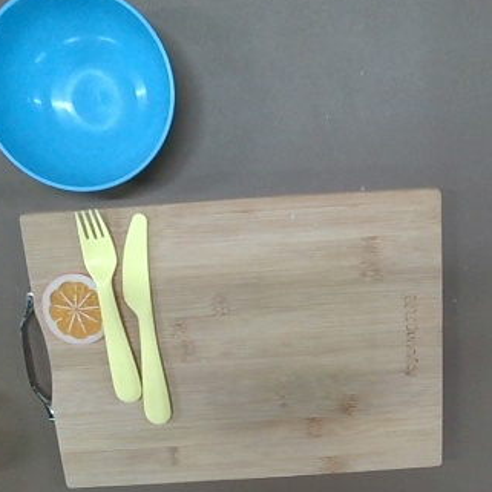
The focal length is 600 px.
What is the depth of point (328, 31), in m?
0.44
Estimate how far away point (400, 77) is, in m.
0.45
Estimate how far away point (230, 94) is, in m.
0.45
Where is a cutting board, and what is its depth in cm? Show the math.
Pixel: (268, 342)
Edge pixels: (48, 350), (442, 327)
Apparent span = √((442 - 48)² + (350 - 327)²) = 395 px
Actual span ≈ 32.3 cm
Distance = focal length × actual span / apparent span = 600 × 32.3 / 395 = 49.1 cm
